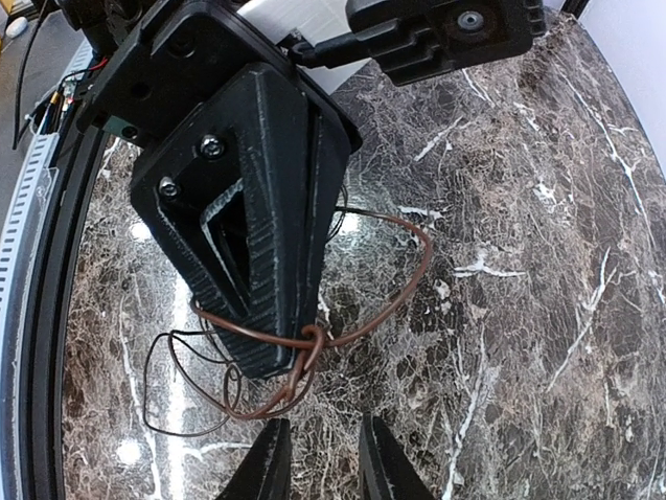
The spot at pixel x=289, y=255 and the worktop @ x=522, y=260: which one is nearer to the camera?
the spot at pixel x=289, y=255
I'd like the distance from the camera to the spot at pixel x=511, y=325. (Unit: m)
0.273 m
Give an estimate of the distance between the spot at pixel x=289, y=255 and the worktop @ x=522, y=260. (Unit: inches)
10.9 in
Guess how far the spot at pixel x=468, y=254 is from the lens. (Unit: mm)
294 mm
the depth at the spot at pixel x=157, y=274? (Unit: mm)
277 mm
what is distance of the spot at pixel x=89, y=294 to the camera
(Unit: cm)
26.7 cm
